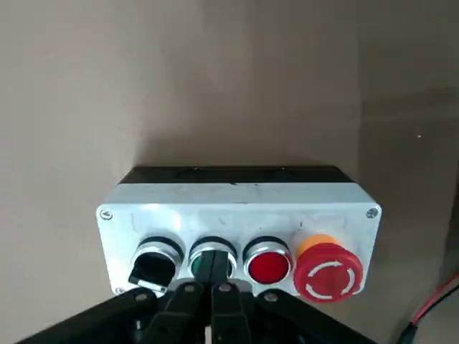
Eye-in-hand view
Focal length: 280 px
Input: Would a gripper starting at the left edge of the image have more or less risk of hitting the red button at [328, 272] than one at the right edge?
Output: less
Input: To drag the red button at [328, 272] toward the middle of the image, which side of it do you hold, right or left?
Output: left
